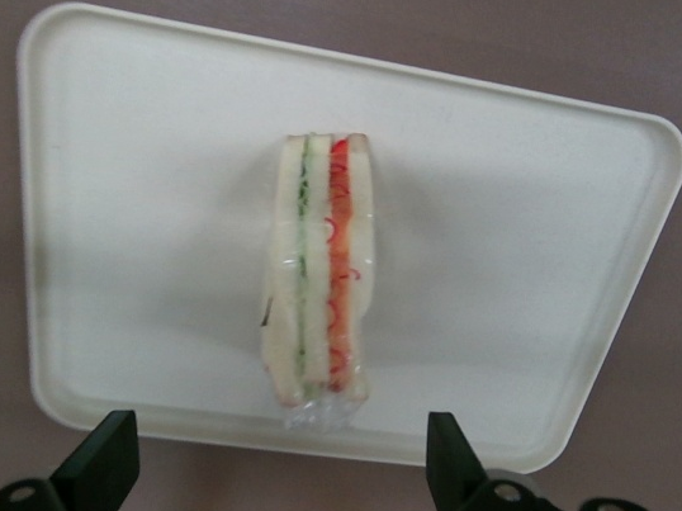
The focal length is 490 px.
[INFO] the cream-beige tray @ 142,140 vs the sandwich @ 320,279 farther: The cream-beige tray
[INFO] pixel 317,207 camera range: 25 centimetres
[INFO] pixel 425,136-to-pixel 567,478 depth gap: 10 centimetres
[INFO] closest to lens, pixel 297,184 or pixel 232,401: Pixel 297,184
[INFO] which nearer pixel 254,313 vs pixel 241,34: Pixel 241,34
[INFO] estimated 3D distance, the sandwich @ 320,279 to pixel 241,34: 14 centimetres
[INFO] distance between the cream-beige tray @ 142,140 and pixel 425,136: 16 centimetres
